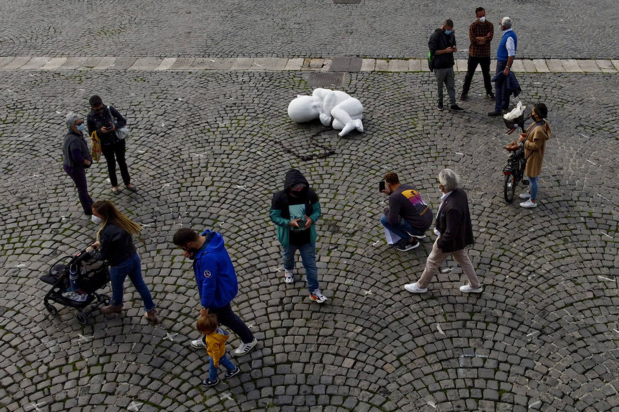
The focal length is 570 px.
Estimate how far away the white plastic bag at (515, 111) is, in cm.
863.3
